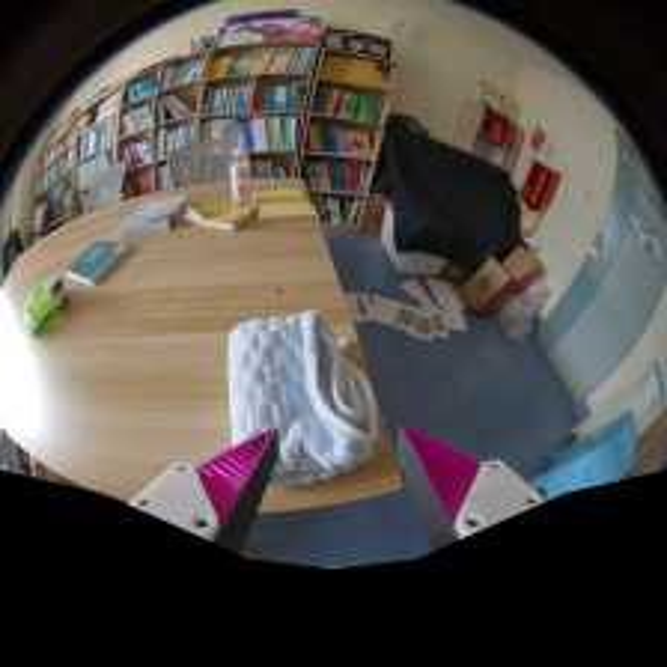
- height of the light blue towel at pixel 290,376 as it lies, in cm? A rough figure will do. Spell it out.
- Nine centimetres.
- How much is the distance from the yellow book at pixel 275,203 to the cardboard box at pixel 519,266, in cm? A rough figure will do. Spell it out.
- One hundred seventy-three centimetres.
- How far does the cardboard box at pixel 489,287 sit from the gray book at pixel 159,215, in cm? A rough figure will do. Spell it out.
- One hundred eighty-five centimetres.
